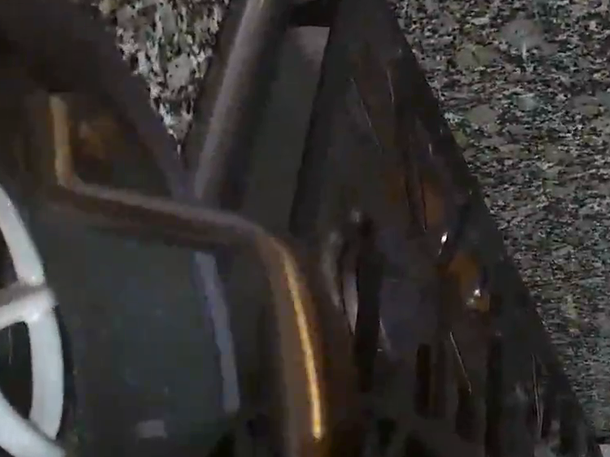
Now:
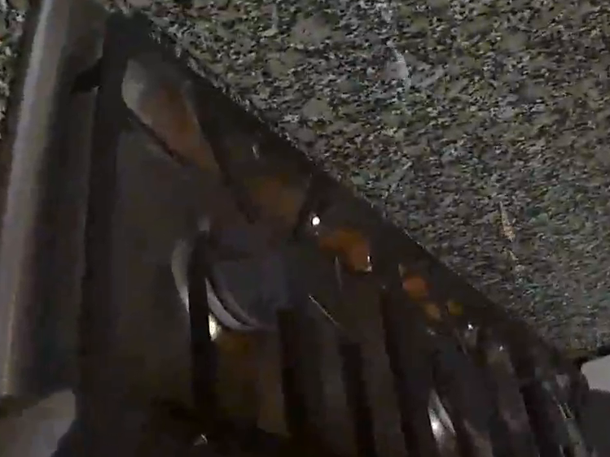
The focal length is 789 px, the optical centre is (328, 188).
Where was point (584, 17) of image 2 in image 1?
out of view
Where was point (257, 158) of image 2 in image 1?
[430, 158]
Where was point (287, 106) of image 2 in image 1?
[454, 103]
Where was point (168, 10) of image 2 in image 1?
out of view
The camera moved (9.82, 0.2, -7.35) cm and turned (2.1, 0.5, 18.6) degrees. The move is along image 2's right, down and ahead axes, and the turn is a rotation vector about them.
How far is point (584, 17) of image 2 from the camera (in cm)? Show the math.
Same point in image 1: out of view, so can't triangulate
Depth by eye ≈ 61.2 cm
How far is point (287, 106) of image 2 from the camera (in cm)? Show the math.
Same point in image 1: (454, 103)
Lens distortion: small
Corrected for the turn = (454, 103) rotated by (-2.1, -0.5, -18.6) degrees = (418, 97)
Parallax in x = 418 − 287 = 131 px
Pixels from centre = 418 − 328 = 90 px
Depth = (focal length × move right − pixels from centre × move ahead) / parallax = (789 × 9.82 − 90 × (-7.35)) / 131 = (7747.98 − (-661.5)) / 131 = 8409.48 / 131 = 64.2 cm
